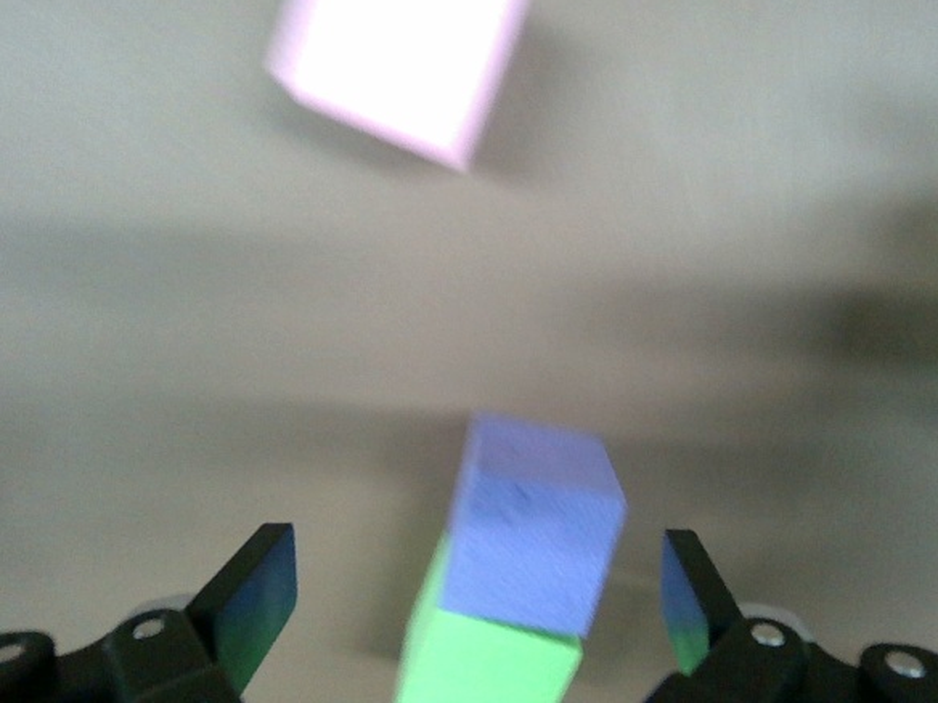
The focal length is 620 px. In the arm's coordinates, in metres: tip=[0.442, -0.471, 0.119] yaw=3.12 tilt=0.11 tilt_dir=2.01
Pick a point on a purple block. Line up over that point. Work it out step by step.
Purple block: at (534, 525)
Spot straight below the gripper: (482, 410)
Gap right in the picture ~ 0.019 m
Gap up in the picture ~ -0.026 m
Picture right, in the arm's axes = (cos(yaw), sin(yaw)) = (cos(3.12), sin(3.12)) = (-1.000, 0.022)
Picture up, in the arm's axes = (-sin(yaw), cos(yaw)) = (-0.022, -1.000)
Move = gap right * picture right + gap up * picture up = 0.019 * (-1.000, 0.022) + (-0.026) * (-0.022, -1.000) = (-0.018, 0.026) m
New position = tip + move = (0.442, -0.471) + (-0.018, 0.026) = (0.424, -0.445) m
Distance to move = sqrt((-0.018)**2 + 0.026**2) = 0.032 m
Lined up to begin with (within 0.02 m)? 0.032 >= 0.02, so no
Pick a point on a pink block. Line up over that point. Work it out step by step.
Pink block: at (399, 37)
Spot straight below the gripper: (482, 410)
Gap right in the picture ~ -0.020 m
Gap up in the picture ~ 0.145 m
Picture right, in the arm's axes = (cos(yaw), sin(yaw)) = (cos(3.12), sin(3.12)) = (-1.000, 0.022)
Picture up, in the arm's axes = (-sin(yaw), cos(yaw)) = (-0.022, -1.000)
Move = gap right * picture right + gap up * picture up = -0.020 * (-1.000, 0.022) + 0.145 * (-0.022, -1.000) = (0.017, -0.145) m
New position = tip + move = (0.442, -0.471) + (0.017, -0.145) = (0.459, -0.616) m
Distance to move = sqrt(0.017**2 + (-0.145)**2) = 0.146 m
Lined up to begin with (within 0.02 m)? 0.146 >= 0.02, so no
